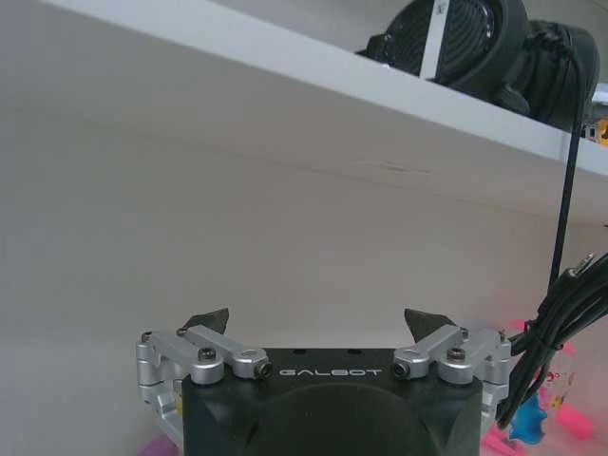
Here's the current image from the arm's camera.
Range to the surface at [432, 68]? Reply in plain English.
Relative to the camera, the surface at [432, 68] sits at a depth of 24.2 centimeters.

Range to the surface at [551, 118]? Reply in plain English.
Relative to the camera, the surface at [551, 118] sits at a depth of 24.9 centimeters.

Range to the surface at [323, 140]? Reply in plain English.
Relative to the camera, the surface at [323, 140] sits at a depth of 26.3 centimeters.

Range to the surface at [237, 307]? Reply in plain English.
Relative to the camera, the surface at [237, 307] sits at a depth of 44.6 centimeters.

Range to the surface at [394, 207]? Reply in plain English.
Relative to the camera, the surface at [394, 207] sits at a depth of 52.4 centimeters.

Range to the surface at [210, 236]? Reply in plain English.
Relative to the camera, the surface at [210, 236] sits at a depth of 42.5 centimeters.

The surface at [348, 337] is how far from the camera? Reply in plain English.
From where the picture was taken, the surface at [348, 337] is about 51.0 centimeters away.

